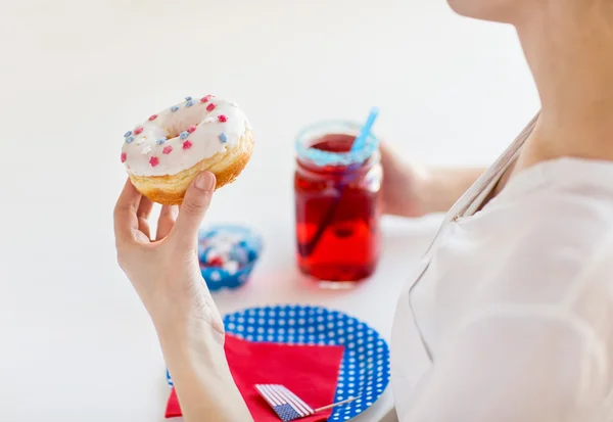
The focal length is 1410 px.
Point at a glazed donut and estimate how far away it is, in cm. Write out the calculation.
Location: (187, 147)
Endpoints: (128, 171), (248, 123)
Size in pixels = √((248 − 128)² + (171 − 123)²) = 129 px
True size ≈ 9.0 cm
Distance = focal length × true size / size in pixels = 1410 × 9.0 / 129 = 98.4 cm
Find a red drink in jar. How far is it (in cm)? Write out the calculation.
Location: (337, 204)
Endpoints: (333, 123), (339, 286)
Size in pixels = √((339 − 333)² + (286 − 123)²) = 163 px
True size ≈ 13.1 cm
Distance = focal length × true size / size in pixels = 1410 × 13.1 / 163 = 113.3 cm
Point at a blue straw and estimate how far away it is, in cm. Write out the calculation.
Location: (365, 130)
Endpoints: (352, 151), (377, 107)
Size in pixels = √((377 − 352)² + (151 − 107)²) = 51 px
True size ≈ 4.0 cm
Distance = focal length × true size / size in pixels = 1410 × 4.0 / 51 = 110.6 cm
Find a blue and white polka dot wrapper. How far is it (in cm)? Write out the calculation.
Location: (228, 255)
Endpoints: (209, 289), (243, 227)
Size in pixels = √((243 − 209)² + (289 − 227)²) = 71 px
True size ≈ 5.8 cm
Distance = focal length × true size / size in pixels = 1410 × 5.8 / 71 = 115.2 cm
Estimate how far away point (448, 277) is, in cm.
84.9
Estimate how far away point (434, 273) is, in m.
0.861
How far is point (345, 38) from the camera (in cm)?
158.9
